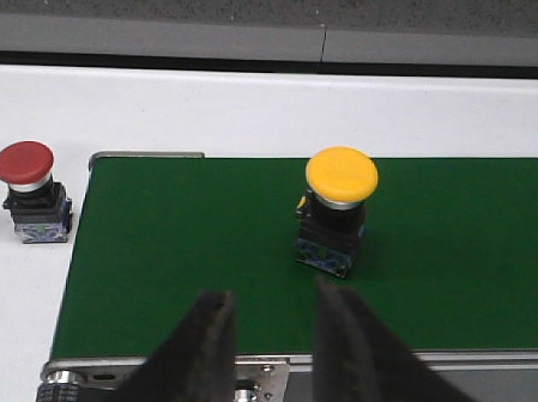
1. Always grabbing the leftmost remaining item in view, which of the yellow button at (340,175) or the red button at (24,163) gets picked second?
the yellow button
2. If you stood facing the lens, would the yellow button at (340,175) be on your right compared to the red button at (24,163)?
no
